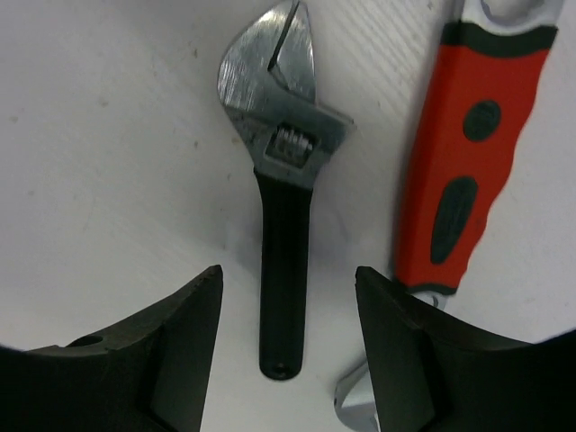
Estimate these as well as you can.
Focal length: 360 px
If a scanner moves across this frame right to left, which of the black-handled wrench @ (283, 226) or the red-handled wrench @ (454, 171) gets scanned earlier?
the red-handled wrench
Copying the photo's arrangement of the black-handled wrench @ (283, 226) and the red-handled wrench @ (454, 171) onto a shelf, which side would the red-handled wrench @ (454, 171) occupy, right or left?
right
